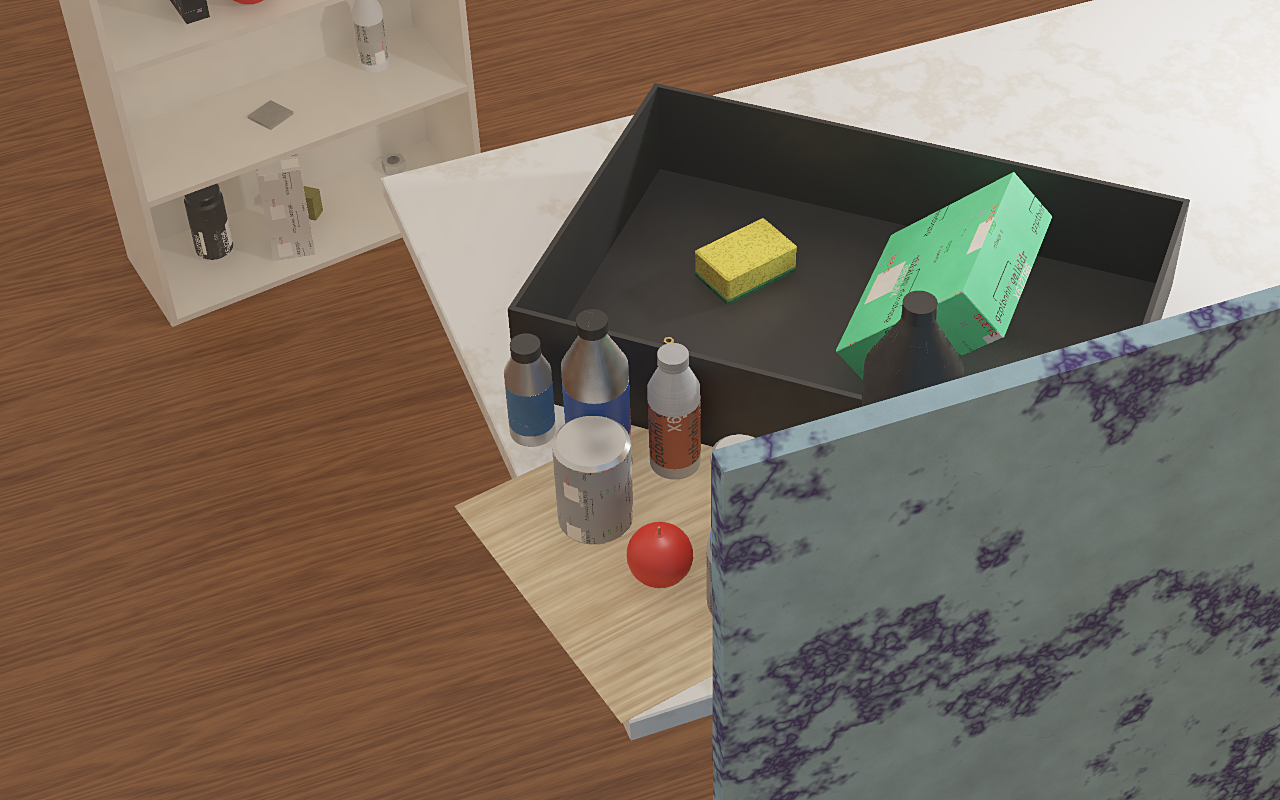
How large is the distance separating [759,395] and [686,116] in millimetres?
455

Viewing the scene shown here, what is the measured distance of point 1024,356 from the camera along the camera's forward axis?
216.0 centimetres

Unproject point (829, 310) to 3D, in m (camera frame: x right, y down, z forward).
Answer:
(0.204, -0.096, 2.218)

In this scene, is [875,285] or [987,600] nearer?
[987,600]

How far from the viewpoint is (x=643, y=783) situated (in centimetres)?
279.8

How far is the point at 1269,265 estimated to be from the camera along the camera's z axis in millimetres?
2255

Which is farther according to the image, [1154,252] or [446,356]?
[446,356]

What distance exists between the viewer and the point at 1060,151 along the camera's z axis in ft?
7.890

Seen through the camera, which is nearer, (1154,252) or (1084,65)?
(1154,252)

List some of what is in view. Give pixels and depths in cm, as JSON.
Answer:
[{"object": "sponge", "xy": [745, 261], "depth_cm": 222.2}, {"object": "can", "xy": [593, 479], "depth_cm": 192.5}]

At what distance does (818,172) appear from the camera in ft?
7.578

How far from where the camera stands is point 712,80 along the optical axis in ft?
12.859

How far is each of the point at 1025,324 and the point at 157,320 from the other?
1.778 m

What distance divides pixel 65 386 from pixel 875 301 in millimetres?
1721

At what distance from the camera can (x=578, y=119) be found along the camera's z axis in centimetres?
384.5

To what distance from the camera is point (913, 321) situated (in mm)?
1766

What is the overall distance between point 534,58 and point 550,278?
6.314 ft

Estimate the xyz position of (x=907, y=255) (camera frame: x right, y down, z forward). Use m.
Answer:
(0.279, -0.151, 2.155)
